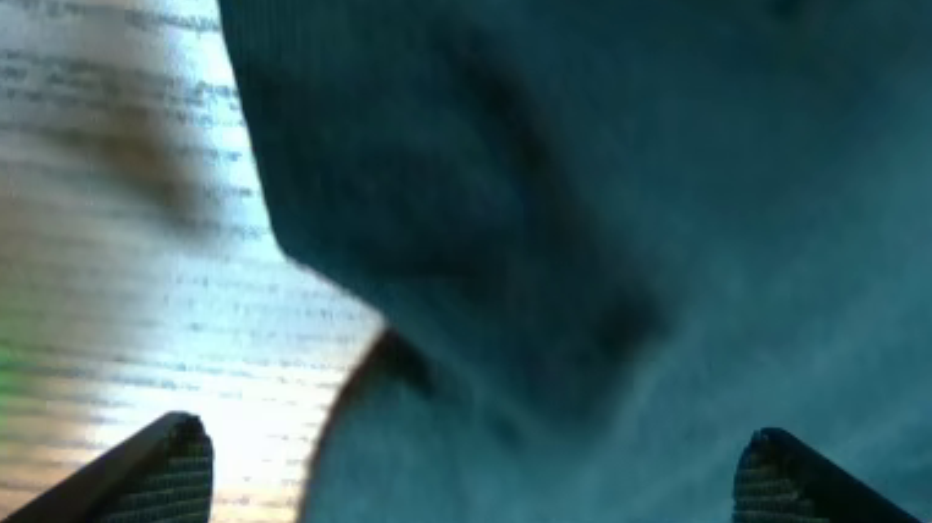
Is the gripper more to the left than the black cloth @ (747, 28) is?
Yes.
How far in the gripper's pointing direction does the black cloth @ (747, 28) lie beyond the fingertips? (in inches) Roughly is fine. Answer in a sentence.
To be level with the black cloth @ (747, 28), the gripper must still advance 1 in.
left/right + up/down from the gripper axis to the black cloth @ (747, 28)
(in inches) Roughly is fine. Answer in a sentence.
To center the black cloth @ (747, 28) on the tool axis, the gripper moves 1 in right and 2 in up.
